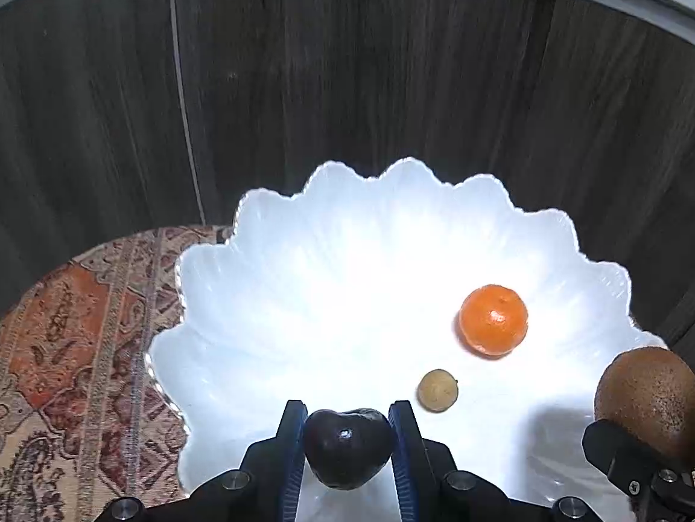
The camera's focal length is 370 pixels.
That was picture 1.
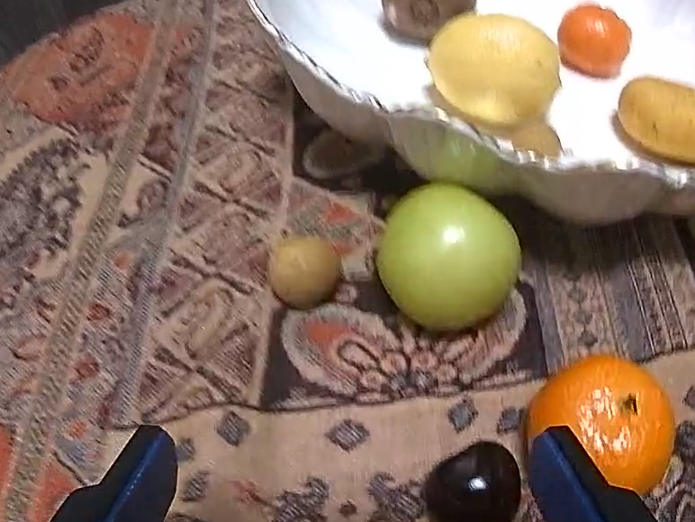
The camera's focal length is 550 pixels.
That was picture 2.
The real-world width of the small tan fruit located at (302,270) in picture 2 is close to 2.6 cm.
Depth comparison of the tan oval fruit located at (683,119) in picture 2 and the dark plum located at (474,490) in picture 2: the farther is the tan oval fruit.
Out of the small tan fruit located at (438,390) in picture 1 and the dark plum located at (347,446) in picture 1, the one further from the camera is the small tan fruit.
